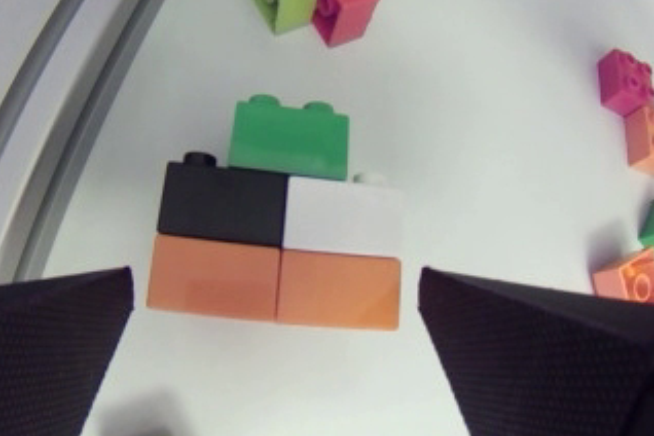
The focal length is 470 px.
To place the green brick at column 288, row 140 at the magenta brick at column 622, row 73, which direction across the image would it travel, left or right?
Right

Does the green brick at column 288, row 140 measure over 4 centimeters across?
No

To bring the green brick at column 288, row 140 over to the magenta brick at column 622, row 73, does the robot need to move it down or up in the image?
Up

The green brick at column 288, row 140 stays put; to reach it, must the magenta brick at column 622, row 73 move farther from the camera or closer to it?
Closer

